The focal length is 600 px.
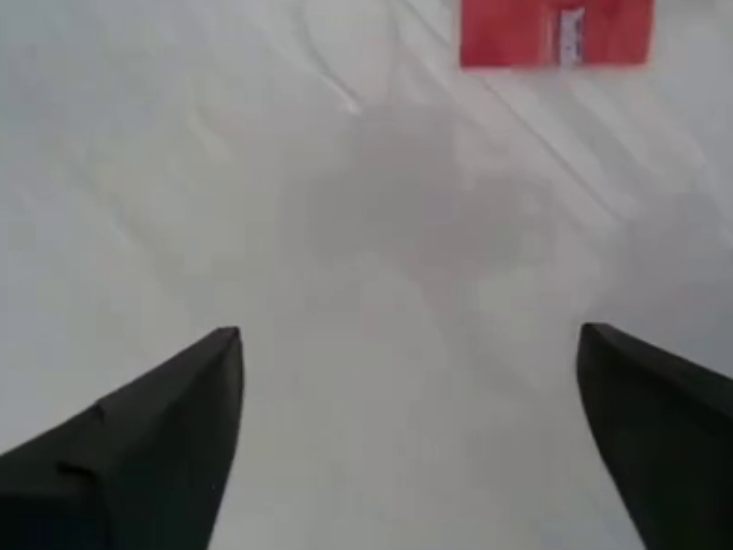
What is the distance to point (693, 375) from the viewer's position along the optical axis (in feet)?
0.287

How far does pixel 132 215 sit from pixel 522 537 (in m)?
0.193

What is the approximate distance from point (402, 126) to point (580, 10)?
0.228ft

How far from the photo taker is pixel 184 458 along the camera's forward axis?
3.05 inches

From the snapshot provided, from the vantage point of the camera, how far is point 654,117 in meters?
0.203

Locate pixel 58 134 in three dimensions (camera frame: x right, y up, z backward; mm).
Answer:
(-112, 51, -215)

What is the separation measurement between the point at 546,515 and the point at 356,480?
0.075 m

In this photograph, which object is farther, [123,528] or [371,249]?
[371,249]

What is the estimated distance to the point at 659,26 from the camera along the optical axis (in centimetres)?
19.7

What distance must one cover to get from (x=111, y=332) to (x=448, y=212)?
0.442 feet

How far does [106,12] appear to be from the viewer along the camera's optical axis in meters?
0.206

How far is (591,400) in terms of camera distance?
10.2 cm

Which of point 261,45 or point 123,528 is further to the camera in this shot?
point 261,45

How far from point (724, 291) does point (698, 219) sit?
0.028 m

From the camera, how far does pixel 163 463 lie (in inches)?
2.82

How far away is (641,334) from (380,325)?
0.094m

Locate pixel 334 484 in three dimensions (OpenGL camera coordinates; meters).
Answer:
(-0.013, -0.081, -0.235)

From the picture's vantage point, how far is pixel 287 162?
212 millimetres

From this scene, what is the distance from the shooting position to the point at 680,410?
7.9cm

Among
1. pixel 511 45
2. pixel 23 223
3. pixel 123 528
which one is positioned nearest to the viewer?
pixel 123 528

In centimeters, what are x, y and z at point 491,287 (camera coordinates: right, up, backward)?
(4.5, -0.5, -21.7)

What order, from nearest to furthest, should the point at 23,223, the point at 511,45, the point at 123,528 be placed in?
the point at 123,528 → the point at 511,45 → the point at 23,223
